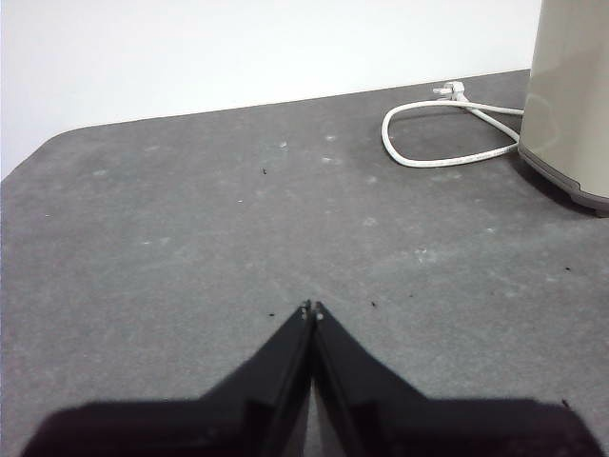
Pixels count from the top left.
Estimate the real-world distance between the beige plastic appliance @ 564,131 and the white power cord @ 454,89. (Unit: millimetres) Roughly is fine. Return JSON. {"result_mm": 304}
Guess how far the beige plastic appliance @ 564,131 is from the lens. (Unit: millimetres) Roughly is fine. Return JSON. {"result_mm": 368}
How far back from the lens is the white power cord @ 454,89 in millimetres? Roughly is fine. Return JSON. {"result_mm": 645}
